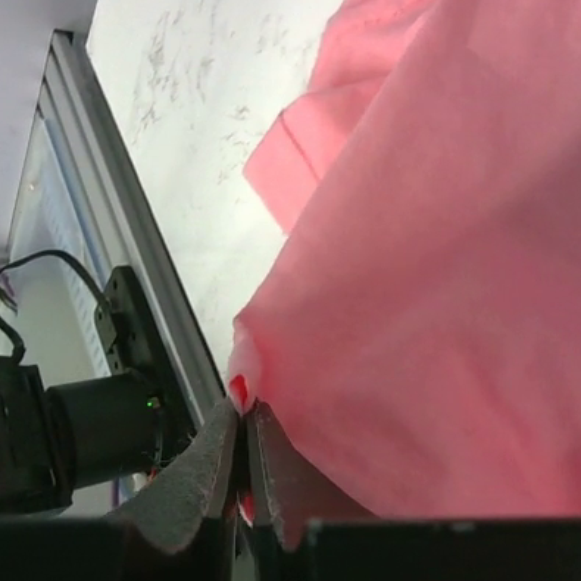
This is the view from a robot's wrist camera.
How far is the pink cloth near (480, 331) from the end of the gripper fingers? -> It's 0.072 m.
